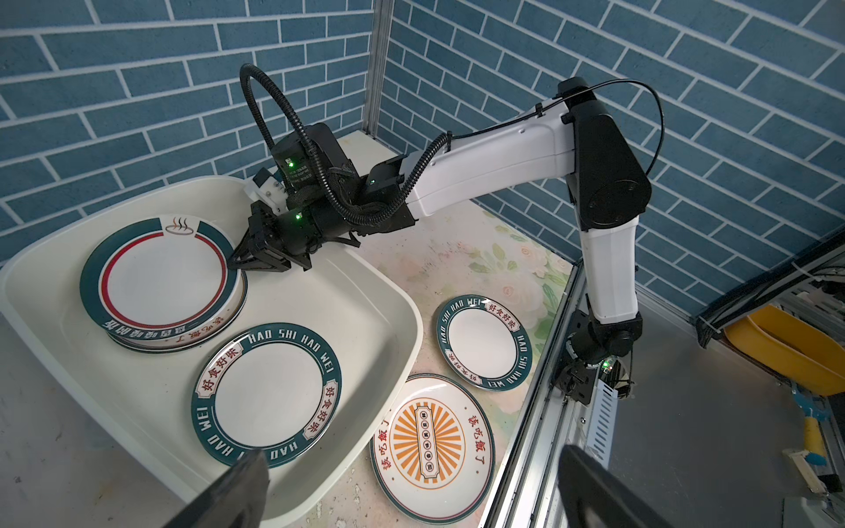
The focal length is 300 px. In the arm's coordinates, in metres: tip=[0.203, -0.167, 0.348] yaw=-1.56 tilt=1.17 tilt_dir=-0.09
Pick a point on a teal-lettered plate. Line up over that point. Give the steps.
Teal-lettered plate: pixel (265, 398)
Where the gripper would land: (345, 525)
Gap right in the picture ≈ -0.122 m
Gap up in the picture ≈ 0.123 m
Picture right, in the arm's axes = (cos(yaw), sin(yaw)) = (cos(-1.56), sin(-1.56)) = (0.011, -1.000)
Picture up, in the arm's axes = (-sin(yaw), cos(yaw)) = (1.000, 0.011)
Move = gap right × picture right + gap up × picture up = -0.122 × (0.011, -1.000) + 0.123 × (1.000, 0.011) = (0.122, 0.123) m
New position = tip + move = (0.203, -0.167) + (0.122, 0.123) = (0.325, -0.044) m
Length of the move = √(0.122² + 0.123²) = 0.173 m
Lined up before moving (within 0.02 m)? 0.173 ≥ 0.02, so no
